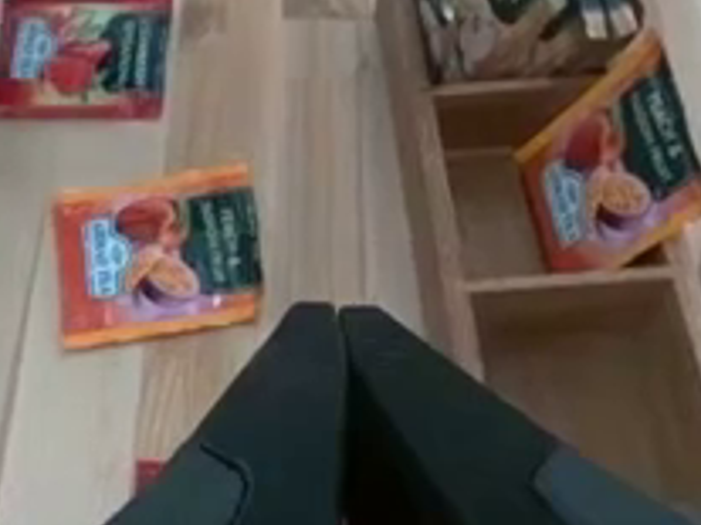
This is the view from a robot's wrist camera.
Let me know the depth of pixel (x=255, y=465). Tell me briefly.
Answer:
Looking through the camera, pixel (x=255, y=465) is about 7.3 centimetres away.
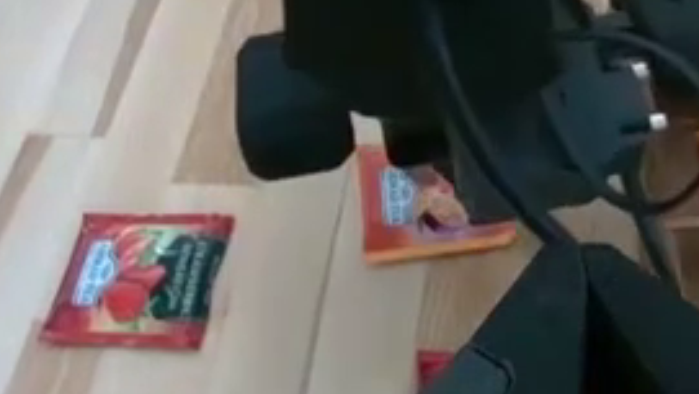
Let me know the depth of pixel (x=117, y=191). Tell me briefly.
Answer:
Looking through the camera, pixel (x=117, y=191) is about 44.2 centimetres away.
